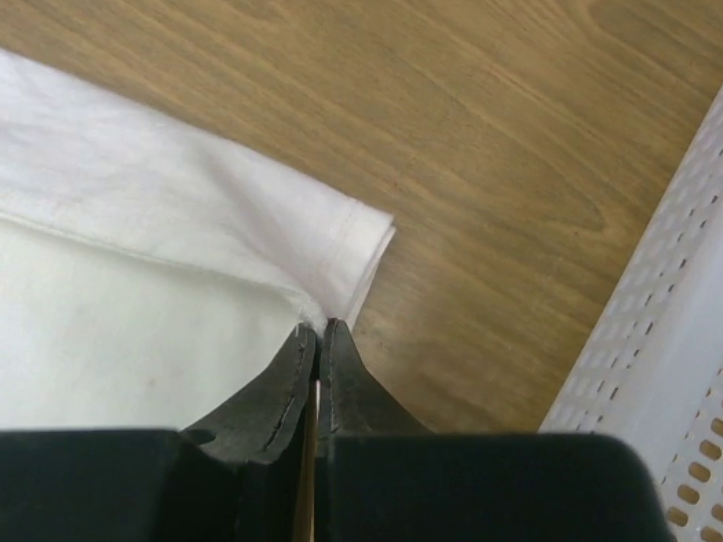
- Determine the distance from the spot at [495, 118] to the spot at [229, 299].
[A] 28.0 centimeters
[B] 18.6 centimeters
[C] 12.3 centimeters
[D] 42.2 centimeters
- C
- camera to the spot at [671, 491] distance pls
[A] 21.2 centimeters
[B] 11.4 centimeters
[C] 39.3 centimeters
[D] 73.1 centimeters
- A
- How far from the camera would you say the spot at [229, 299] is?
[A] 19.5 centimeters
[B] 79.2 centimeters
[C] 39.2 centimeters
- A
- Measure the straight-line distance from the spot at [658, 129] to the spot at [361, 322].
[A] 14.4 centimeters
[B] 31.3 centimeters
- A
- Depth estimate for the spot at [127, 63], please.
[A] 13.7 centimeters
[B] 19.7 centimeters
- B
- the camera and the spot at [226, 152] less than 50 centimeters apart?
[A] No
[B] Yes
- B
